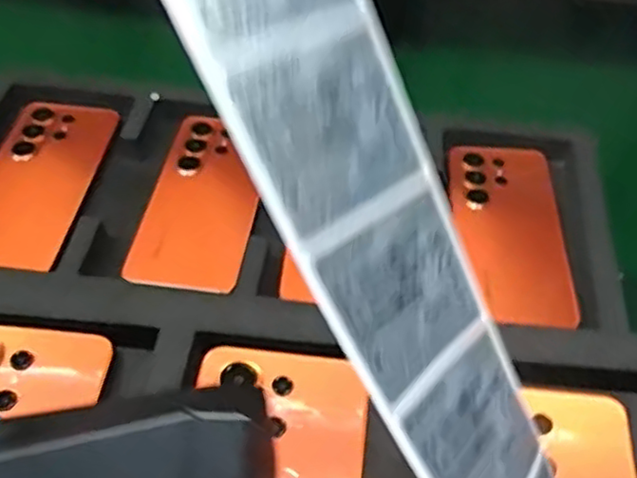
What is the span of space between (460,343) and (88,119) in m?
0.476

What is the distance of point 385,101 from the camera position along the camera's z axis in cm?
14.7

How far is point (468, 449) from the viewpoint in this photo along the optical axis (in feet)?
0.472

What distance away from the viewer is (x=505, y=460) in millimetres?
150

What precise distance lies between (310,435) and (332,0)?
0.669 ft

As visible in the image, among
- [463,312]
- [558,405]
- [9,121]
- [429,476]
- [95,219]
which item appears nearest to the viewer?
[429,476]

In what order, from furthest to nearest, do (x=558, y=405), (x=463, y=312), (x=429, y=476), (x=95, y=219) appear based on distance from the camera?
(x=95, y=219), (x=558, y=405), (x=463, y=312), (x=429, y=476)

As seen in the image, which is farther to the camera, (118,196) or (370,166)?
(118,196)

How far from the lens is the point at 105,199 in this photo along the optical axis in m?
0.501

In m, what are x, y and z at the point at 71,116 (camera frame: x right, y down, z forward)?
(-0.196, -0.096, 0.562)

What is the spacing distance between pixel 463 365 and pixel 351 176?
0.050 metres

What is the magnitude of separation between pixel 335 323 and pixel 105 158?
1.453 ft

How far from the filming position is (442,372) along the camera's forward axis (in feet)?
0.481

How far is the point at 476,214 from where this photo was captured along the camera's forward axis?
0.504 metres

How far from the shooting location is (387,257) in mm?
144

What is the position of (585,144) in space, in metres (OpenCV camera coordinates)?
(0.208, -0.072, 0.532)

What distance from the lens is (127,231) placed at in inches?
18.94

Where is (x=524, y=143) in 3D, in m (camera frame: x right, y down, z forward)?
(0.166, -0.075, 0.549)

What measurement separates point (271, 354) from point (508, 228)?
9.99 inches

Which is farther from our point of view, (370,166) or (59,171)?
(59,171)

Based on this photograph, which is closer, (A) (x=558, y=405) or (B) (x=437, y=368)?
(B) (x=437, y=368)

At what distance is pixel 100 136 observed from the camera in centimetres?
54.7

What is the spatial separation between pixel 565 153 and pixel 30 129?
1.380 feet
